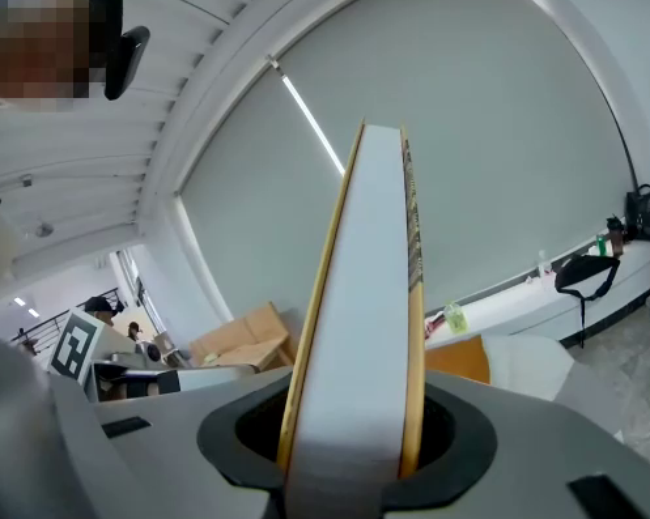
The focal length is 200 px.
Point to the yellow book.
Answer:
[368, 322]

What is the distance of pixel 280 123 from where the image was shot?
4.039 ft

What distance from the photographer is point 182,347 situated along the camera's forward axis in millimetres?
2547

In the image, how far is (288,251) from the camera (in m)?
1.489

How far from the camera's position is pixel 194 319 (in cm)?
216.8

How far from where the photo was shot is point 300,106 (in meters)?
1.141

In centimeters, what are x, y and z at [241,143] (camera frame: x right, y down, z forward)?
(-67.2, -90.4, 140.5)

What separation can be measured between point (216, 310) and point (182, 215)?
1.064 metres

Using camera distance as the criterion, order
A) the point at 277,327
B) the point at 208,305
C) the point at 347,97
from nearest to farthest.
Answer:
the point at 347,97 < the point at 277,327 < the point at 208,305

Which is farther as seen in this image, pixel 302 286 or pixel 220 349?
pixel 220 349

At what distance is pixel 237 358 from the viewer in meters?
1.435

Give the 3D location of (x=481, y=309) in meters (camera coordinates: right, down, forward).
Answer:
(0.907, 0.292, 0.924)

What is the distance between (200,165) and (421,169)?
1871mm

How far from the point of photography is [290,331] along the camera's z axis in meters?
1.713

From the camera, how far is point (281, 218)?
1.434 m

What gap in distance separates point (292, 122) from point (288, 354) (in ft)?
5.400

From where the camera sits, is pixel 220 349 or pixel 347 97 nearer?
pixel 347 97

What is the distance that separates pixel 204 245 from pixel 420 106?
2.120m
